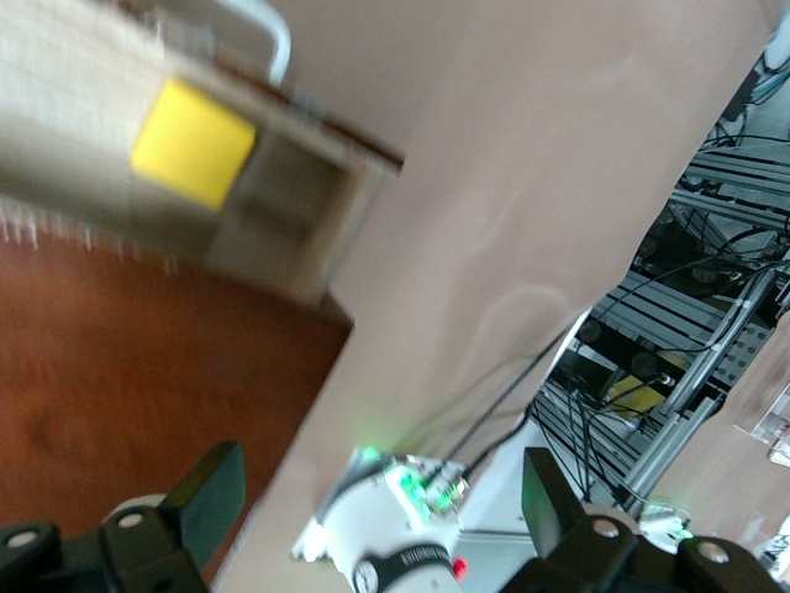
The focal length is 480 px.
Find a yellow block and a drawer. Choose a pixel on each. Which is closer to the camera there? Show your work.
Yellow block: at (193, 145), depth: about 25.5 cm
Drawer: at (99, 142), depth: about 36.4 cm
Compare the depths: 25.5 < 36.4
Answer: yellow block
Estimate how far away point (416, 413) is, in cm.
65.8
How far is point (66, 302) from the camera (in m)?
0.223
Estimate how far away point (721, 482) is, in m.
0.964
